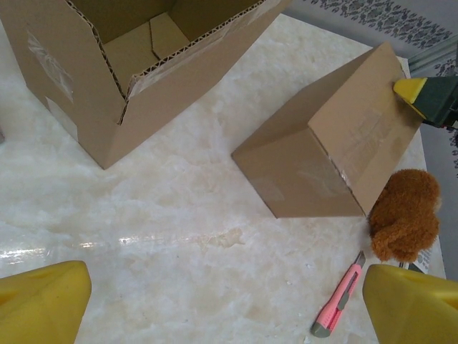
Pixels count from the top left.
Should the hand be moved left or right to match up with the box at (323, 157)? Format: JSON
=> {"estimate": "right"}
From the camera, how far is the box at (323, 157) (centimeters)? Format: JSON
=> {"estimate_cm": 30.6}
